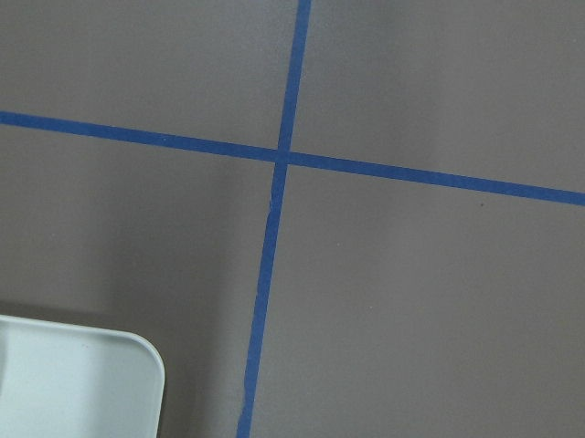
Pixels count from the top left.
A string stretched from the spot at <97, 121> to the spot at <540, 198> would measure 358 mm.
Going straight from the spot at <574, 294> to the spot at <249, 332> covers 264 mm.
In this image, the depth of the spot at <452, 284> is roughly 337 mm.
